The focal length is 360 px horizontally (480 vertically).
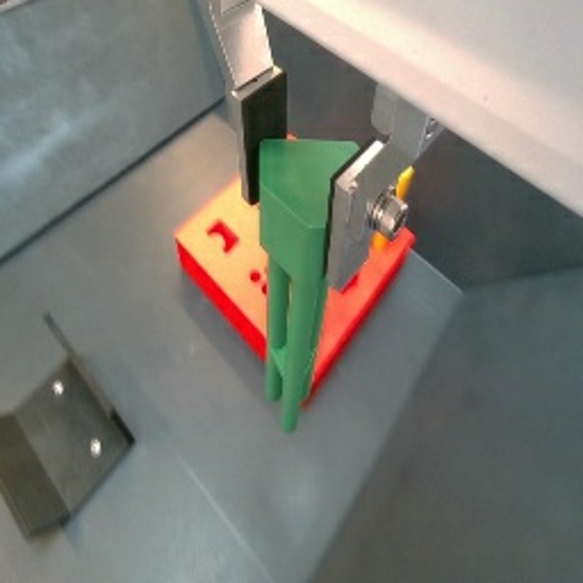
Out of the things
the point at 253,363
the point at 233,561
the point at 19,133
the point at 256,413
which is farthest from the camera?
the point at 19,133

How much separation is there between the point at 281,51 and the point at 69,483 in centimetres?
53.5

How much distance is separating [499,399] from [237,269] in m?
0.304

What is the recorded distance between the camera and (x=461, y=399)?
380 millimetres

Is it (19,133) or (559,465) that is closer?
(559,465)

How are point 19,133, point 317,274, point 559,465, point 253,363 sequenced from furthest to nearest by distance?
point 19,133, point 253,363, point 559,465, point 317,274

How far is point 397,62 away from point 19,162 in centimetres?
58.4

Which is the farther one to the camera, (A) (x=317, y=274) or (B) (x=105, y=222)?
(B) (x=105, y=222)

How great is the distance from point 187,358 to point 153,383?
45 millimetres

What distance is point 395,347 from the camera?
1.524 feet

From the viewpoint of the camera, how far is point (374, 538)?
1.084ft

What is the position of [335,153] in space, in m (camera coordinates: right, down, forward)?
(0.020, -0.040, 0.136)

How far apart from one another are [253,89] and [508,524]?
0.301 meters

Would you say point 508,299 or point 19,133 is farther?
point 19,133

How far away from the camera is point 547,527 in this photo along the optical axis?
10.09 inches

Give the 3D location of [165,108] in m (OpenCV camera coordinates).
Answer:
(-0.205, -0.235, 0.604)

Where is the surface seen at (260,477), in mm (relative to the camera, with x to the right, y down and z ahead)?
(-26, 151, 385)

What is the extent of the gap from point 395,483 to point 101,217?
48.0 centimetres

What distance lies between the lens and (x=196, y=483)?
0.378 meters

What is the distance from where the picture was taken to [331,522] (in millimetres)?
369

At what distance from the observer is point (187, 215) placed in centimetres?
54.0

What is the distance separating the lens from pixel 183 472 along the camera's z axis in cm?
38.2

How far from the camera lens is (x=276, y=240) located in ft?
0.453
